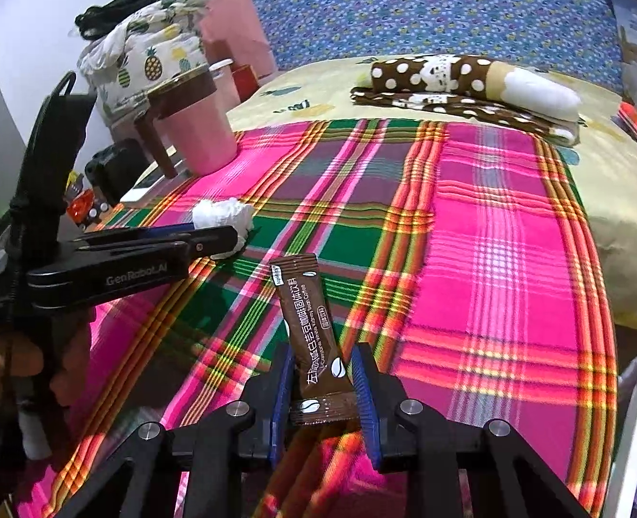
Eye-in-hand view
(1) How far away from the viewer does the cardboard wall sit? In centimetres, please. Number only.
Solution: Cardboard wall not visible
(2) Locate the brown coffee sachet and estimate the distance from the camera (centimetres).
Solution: 312,326, 13.2 centimeters
